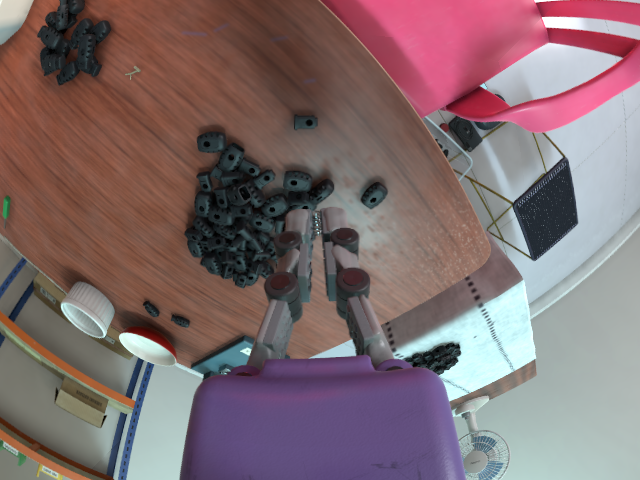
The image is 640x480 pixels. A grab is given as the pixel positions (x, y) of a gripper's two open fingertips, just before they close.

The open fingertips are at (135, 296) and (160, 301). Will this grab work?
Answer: No

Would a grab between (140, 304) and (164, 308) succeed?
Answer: Yes

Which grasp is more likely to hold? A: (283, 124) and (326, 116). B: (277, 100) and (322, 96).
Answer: A

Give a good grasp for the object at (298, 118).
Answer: [[305, 99], [305, 141]]

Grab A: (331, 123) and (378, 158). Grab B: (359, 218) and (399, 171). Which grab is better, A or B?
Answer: B

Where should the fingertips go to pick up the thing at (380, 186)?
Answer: [[358, 178], [387, 205]]

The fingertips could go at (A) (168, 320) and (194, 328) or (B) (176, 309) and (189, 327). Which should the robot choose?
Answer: B

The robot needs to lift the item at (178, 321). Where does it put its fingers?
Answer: [[168, 313], [195, 323]]

